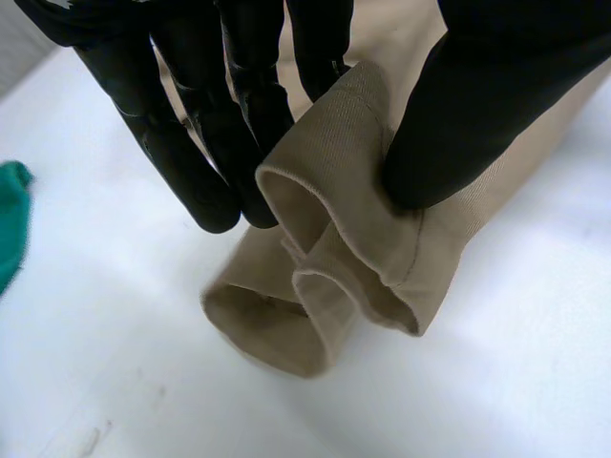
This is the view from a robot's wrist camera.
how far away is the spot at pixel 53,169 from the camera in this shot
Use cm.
Close to 39.8 centimetres.

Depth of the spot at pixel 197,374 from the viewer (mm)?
Estimated at 233 millimetres.

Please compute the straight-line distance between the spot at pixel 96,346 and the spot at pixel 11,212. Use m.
That's roughly 0.206 metres.

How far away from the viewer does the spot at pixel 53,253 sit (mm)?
It's roughly 333 millimetres from the lens.

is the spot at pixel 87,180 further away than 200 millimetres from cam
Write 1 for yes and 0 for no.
1

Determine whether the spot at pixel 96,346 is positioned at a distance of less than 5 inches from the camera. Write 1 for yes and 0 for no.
0

